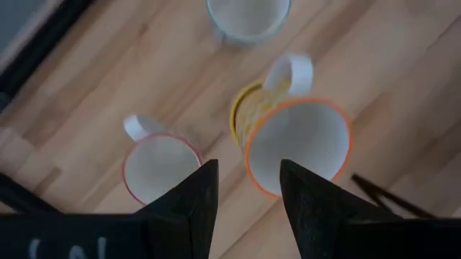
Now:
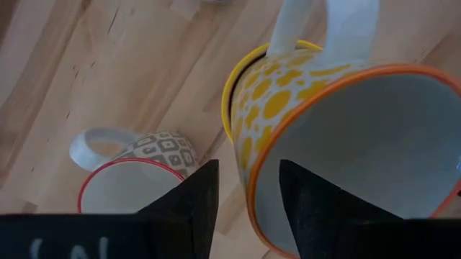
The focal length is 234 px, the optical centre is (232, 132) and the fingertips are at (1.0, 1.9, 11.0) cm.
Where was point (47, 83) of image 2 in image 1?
[99, 78]
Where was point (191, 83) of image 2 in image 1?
[205, 94]
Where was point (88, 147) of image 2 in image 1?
[137, 123]
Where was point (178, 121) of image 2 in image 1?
[192, 120]
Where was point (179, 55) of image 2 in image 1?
[200, 75]
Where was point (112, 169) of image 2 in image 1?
[151, 142]
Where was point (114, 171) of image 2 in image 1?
[152, 143]
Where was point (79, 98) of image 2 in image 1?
[120, 91]
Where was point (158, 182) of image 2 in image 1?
[181, 156]
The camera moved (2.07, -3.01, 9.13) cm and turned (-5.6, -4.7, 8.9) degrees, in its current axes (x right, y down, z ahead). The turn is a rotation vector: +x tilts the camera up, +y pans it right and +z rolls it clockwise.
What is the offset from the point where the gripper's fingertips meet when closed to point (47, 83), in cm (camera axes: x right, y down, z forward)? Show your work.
Match in image 1: (99, 78)
Lens distortion: small
Corrected for the turn = (99, 78) rotated by (5.6, 4.7, -8.9) degrees = (112, 76)
Disparity in x = 112 - 47 = 65 px
Pixels from centre = 112 - 232 = -120 px
Depth = (focal length × move right - pixels from centre × move ahead) / disparity = (234 × 2.07 - (-120) × 9.13) / 65 = (484.38 - (-1095.6)) / 65 = 1579.98 / 65 = 24.3 cm
Right of the camera ≈ -19.5 cm
Down from the camera ≈ -5.1 cm
From the fingertips = (right, down, depth) - fingertips = (-19.5, -5.1, 24.3) - (1.0, 1.9, 11.0) = (-20.5, -7.0, 13.3) cm
Is that point where the fingertips would close? no
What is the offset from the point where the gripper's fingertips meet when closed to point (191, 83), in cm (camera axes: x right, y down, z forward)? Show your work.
Match in image 1: (205, 94)
Lens distortion: small
Corrected for the turn = (205, 94) rotated by (5.6, 4.7, -8.9) degrees = (217, 74)
Disparity in x = 217 - 191 = 26 px
Pixels from centre = 217 - 232 = -15 px
Depth = (focal length × move right - pixels from centre × move ahead) / disparity = (234 × 2.07 - (-15) × 9.13) / 26 = (484.38 - (-136.95)) / 26 = 621.33 / 26 = 23.9 cm
Right of the camera = (x - centre x) × depth / focal length = (191 - 232) × 23.9 / 234 = -4.2 cm
Down from the camera = (y - centre y) × depth / focal length = (83 - 132) × 23.9 / 234 = -5.0 cm
From the fingertips = (right, down, depth) - fingertips = (-4.2, -5.0, 23.9) - (1.0, 1.9, 11.0) = (-5.2, -6.9, 12.9) cm
Is that point where the fingertips would close? no
